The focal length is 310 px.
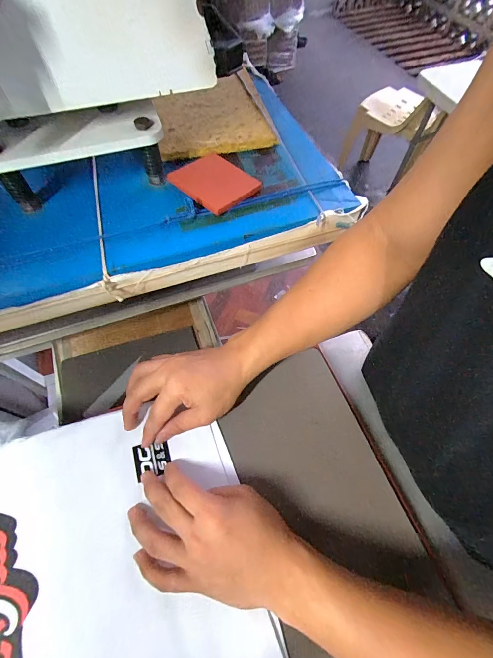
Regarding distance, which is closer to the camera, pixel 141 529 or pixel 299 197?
pixel 141 529

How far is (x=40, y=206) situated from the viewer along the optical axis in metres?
0.363

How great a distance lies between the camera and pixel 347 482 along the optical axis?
0.344 m

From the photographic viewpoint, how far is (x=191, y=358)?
1.106 feet

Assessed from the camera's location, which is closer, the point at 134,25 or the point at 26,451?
the point at 134,25

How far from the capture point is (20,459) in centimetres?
32.8

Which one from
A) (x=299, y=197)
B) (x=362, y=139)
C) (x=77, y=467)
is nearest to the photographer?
(x=77, y=467)

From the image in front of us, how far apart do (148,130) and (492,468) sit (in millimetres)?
428

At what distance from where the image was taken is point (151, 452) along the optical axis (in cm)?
34.1

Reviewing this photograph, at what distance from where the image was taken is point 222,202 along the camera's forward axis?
0.357 meters

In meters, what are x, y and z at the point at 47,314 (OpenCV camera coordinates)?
(-0.219, -0.016, 0.341)

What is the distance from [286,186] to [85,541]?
1.461ft

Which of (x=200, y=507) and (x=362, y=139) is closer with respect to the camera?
(x=200, y=507)

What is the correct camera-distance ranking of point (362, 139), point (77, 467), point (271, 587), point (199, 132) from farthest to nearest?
point (362, 139), point (199, 132), point (77, 467), point (271, 587)

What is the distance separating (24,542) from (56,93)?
0.423 metres

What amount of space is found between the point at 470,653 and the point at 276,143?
0.533m

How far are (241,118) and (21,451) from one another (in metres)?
0.508

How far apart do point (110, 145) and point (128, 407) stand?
10.84 inches

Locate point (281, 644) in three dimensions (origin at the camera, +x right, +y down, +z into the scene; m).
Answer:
(0.031, 0.274, 0.269)

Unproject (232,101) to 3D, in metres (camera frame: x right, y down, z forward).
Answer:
(-0.021, -0.342, 0.466)

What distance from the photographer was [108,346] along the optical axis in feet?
1.707

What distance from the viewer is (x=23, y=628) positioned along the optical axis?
0.270 meters

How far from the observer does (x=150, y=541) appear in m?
0.277
